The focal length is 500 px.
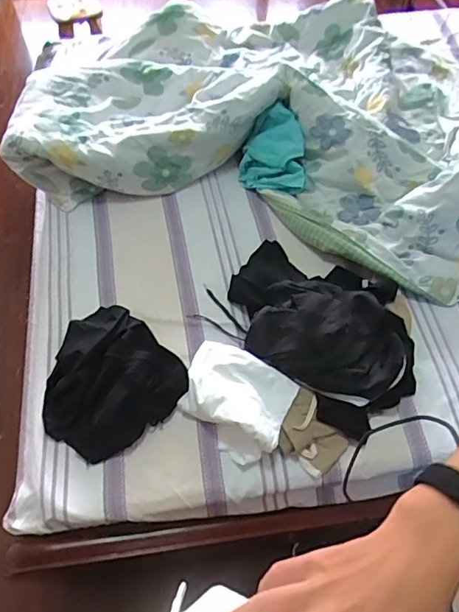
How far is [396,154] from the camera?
1405mm

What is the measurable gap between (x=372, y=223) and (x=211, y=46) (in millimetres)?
940

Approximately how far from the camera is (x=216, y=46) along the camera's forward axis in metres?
1.77

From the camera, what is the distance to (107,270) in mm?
1305

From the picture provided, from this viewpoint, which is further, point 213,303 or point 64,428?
point 213,303

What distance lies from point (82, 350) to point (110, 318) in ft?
0.32

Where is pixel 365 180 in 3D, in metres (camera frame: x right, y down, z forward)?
(0.380, -0.351, 1.390)

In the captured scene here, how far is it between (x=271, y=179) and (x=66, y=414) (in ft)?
2.74

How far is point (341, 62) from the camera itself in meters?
1.78

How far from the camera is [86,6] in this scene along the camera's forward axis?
2.48 metres

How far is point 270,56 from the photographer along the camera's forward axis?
1.79 meters

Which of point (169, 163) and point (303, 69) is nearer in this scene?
point (169, 163)

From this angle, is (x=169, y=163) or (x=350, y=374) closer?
(x=350, y=374)

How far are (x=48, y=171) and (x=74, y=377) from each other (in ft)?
2.02

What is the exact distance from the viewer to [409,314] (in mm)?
1252

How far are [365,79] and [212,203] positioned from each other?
671 mm

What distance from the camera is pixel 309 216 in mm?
1330

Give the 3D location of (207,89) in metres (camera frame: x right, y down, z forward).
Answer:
(-0.069, -0.676, 1.541)

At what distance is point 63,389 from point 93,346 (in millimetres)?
112

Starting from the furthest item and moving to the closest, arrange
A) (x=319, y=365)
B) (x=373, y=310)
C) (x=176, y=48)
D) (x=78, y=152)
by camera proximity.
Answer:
(x=176, y=48)
(x=78, y=152)
(x=373, y=310)
(x=319, y=365)

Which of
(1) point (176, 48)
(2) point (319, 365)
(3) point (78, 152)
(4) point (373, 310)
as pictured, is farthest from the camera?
(1) point (176, 48)

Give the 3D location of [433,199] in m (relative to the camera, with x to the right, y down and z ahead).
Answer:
(0.526, -0.273, 1.278)

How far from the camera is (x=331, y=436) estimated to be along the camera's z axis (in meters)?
1.08
